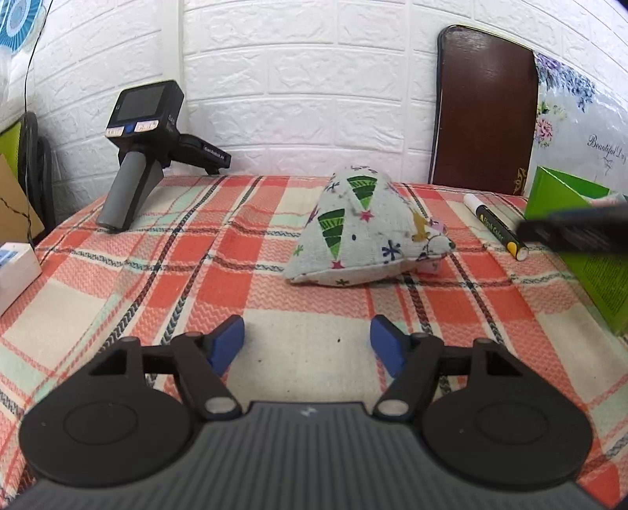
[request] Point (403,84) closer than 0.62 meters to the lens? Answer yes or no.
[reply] yes
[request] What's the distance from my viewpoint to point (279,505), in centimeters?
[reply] 3.5 centimeters
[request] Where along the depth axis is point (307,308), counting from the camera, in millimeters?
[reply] 174 millimeters
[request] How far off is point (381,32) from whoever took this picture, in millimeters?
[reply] 302 millimeters
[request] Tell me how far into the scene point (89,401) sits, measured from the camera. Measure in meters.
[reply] 0.051 meters
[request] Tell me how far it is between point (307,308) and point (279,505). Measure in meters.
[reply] 0.139 meters
